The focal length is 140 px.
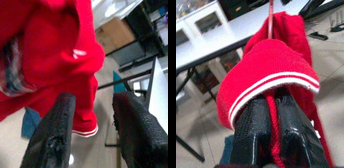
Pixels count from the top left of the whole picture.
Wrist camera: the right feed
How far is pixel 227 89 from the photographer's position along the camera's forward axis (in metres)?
0.08

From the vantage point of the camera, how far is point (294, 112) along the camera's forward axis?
0.212 ft

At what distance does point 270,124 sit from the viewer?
0.201 ft

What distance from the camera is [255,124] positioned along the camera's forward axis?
58 millimetres

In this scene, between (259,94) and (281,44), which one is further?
(281,44)

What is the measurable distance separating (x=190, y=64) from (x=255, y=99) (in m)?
0.56

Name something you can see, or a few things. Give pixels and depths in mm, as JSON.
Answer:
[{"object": "white-striped cuff", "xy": [275, 84], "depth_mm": 63}]

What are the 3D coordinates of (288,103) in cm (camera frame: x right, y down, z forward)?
(1.4, 0.9, 7.0)

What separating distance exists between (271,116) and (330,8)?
0.53m

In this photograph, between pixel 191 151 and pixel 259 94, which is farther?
pixel 191 151

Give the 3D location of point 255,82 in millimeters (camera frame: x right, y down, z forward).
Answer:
(-2, -1, 65)

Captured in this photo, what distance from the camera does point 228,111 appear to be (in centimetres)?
7.6

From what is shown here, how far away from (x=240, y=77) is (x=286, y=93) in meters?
0.03

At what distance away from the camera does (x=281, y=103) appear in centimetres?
7.1

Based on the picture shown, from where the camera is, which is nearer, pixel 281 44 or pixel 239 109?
pixel 239 109

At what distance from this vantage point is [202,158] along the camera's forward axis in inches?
37.11

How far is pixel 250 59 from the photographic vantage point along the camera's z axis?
0.271 ft

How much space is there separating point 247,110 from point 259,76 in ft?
0.06
